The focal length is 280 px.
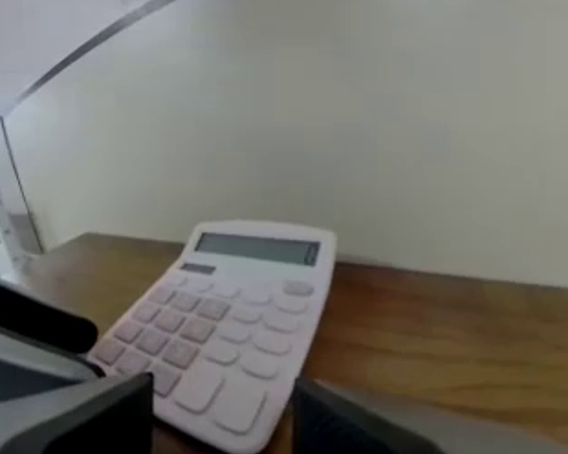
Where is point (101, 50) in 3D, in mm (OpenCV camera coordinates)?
(-201, -214, 249)

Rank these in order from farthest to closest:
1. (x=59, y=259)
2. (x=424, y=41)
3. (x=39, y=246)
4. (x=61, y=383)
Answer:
(x=39, y=246)
(x=59, y=259)
(x=424, y=41)
(x=61, y=383)

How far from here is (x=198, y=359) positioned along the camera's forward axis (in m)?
0.128

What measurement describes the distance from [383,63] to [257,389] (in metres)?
0.212

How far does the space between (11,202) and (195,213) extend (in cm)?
61.9

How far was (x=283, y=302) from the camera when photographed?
0.516 ft

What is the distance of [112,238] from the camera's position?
338 mm

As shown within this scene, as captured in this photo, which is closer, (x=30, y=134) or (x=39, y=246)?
(x=30, y=134)

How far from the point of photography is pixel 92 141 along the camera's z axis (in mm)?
304

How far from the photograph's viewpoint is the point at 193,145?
0.829 ft

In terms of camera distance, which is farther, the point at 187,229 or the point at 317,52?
the point at 187,229

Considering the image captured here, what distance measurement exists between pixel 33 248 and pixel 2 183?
7.85 inches

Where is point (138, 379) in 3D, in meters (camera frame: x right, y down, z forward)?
(-0.049, 0.054, 0.079)

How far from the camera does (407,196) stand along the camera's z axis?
205 mm

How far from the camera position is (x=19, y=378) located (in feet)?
0.204

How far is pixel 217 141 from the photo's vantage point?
0.797 feet

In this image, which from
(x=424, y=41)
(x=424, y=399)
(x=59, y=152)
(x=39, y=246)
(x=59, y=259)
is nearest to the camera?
(x=424, y=399)

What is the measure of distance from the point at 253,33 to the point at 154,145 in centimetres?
15.2

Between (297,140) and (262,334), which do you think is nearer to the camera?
(262,334)

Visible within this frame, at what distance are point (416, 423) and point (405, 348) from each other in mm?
102

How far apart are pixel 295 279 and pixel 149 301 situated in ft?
0.322

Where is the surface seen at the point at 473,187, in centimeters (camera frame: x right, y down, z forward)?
(13.4, -2.8, 18.5)

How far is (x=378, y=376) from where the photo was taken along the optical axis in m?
0.134
